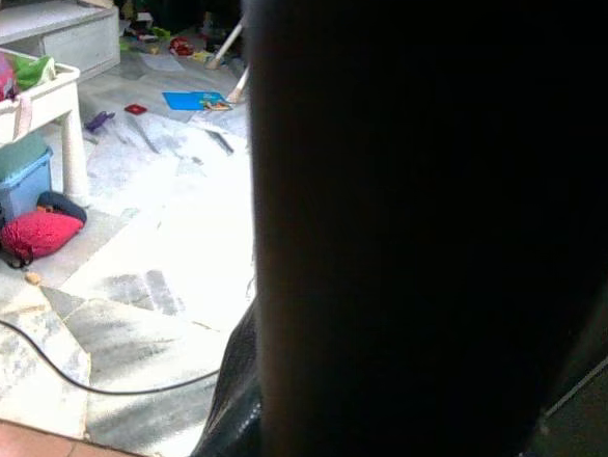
Input: Report the depth value at pixel <340, 422>. (in meters) No need to be exact.
Output: Roughly 0.10 metres.
Input: Calculate the distance from pixel <431, 308> to pixel <119, 241>. (in meters) No need to be exact.
Output: Roughly 1.22 metres.
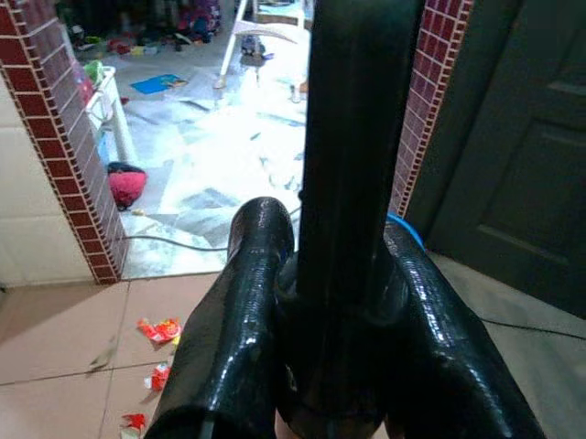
Input: Report the depth value at pixel <83, 294>. (in meters) No need to be exact.
Output: Roughly 1.03 metres.
Input: Calculate the distance from pixel <322, 410> to pixel <200, 269>. (in meters) No need to be exact.
Output: Roughly 1.12 metres.
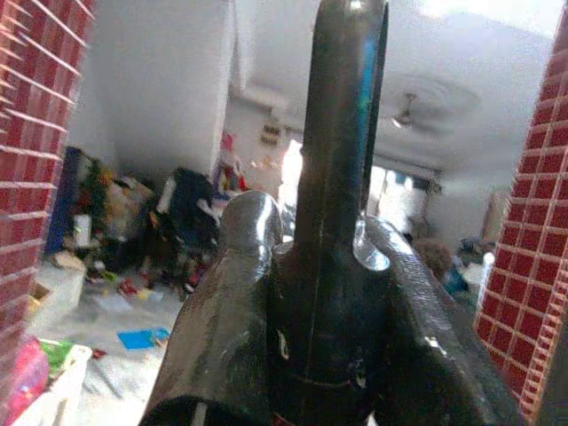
Input: Report the depth value at pixel <354, 340>. (in meters) No need to be exact.
Output: Roughly 0.06 metres.
Input: Calculate the distance from pixel <14, 170> to pixel <354, 340>. (in meters) No need to be exact.
Output: Roughly 0.59 metres.
